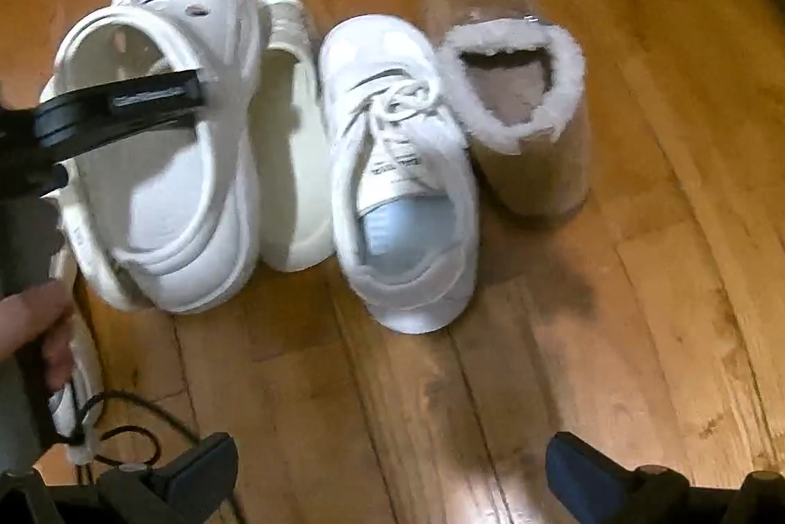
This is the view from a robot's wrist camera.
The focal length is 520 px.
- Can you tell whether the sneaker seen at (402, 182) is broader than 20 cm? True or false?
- False
